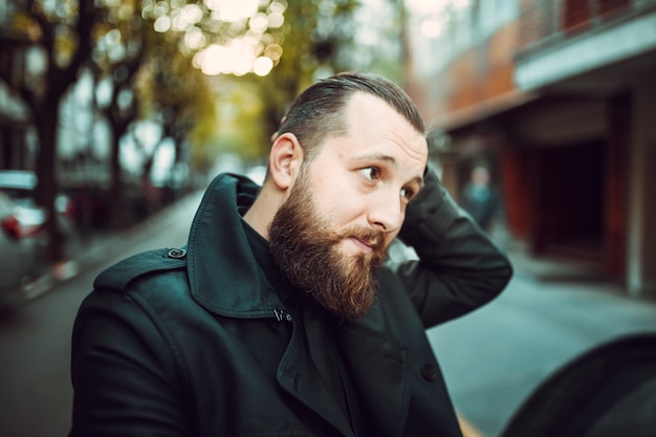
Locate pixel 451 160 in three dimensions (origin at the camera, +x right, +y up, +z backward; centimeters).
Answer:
(451, 211, -2241)

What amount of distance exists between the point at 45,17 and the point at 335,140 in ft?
40.7

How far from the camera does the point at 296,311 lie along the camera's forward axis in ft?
5.50

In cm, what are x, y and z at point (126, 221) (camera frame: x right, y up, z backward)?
(-702, -11, -2128)

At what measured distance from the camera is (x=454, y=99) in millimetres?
19234

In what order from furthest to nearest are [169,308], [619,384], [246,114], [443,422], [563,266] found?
[246,114] → [563,266] → [619,384] → [443,422] → [169,308]

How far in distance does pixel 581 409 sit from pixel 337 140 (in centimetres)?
138

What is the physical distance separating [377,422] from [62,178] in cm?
2552

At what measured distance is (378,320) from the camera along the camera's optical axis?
186 centimetres

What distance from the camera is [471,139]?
19281 millimetres

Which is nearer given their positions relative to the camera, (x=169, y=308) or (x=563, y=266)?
(x=169, y=308)

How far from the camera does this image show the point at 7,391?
5.39 metres

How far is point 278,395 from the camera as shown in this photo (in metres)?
1.42

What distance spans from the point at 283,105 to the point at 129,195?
8.12 meters

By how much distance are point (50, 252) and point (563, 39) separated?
36.8 feet

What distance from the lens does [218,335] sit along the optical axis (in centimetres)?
139

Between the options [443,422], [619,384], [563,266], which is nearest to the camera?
[443,422]

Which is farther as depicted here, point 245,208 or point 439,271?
point 439,271

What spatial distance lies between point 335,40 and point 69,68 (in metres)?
5.91

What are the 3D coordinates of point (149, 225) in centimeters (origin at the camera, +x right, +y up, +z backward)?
(-697, -29, -2383)

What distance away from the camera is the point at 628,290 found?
11.0 m

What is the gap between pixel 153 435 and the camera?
4.12ft

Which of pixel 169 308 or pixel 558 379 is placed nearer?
pixel 169 308
